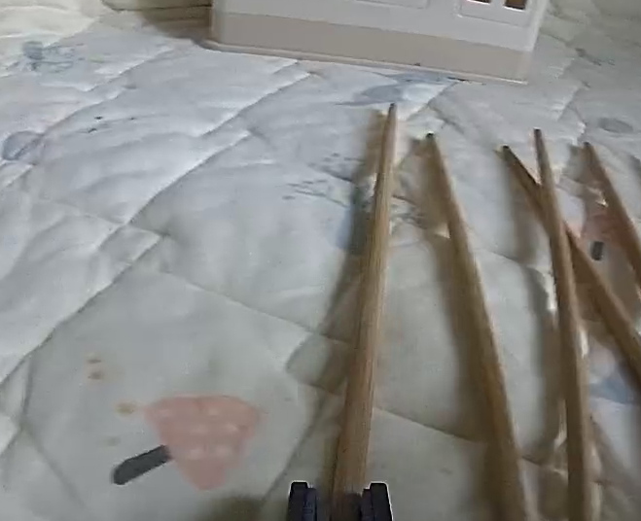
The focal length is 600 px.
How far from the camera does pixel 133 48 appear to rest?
1.048 feet

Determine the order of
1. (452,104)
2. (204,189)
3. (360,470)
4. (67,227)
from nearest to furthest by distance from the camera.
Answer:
(360,470) < (67,227) < (204,189) < (452,104)

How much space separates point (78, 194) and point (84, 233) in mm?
25

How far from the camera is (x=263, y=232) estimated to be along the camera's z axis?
19.6 centimetres

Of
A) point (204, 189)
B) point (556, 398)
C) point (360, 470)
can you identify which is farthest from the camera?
point (204, 189)

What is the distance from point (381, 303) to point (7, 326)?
0.358 feet

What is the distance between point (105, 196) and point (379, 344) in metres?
0.11

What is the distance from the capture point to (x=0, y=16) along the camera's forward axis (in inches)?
12.51

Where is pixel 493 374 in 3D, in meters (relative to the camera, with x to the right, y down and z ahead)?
(0.047, 0.030, 0.155)

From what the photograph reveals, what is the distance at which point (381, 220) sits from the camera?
0.664 ft

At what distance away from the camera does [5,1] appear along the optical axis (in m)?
0.32

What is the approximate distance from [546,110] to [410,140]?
107mm

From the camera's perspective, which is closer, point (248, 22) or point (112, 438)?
point (112, 438)

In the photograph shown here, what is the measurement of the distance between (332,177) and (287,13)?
13.8 cm

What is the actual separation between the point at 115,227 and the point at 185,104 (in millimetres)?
96

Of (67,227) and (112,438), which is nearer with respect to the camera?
(112,438)

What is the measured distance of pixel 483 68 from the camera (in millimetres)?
333

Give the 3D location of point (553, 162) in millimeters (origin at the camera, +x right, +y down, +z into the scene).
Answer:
(108, -49, 266)

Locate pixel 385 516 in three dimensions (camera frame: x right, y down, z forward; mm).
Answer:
(12, 46, 102)

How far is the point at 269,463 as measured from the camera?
5.17 inches

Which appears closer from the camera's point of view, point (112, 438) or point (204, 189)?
point (112, 438)

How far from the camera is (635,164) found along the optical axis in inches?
11.02

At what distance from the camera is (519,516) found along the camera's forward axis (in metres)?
0.12
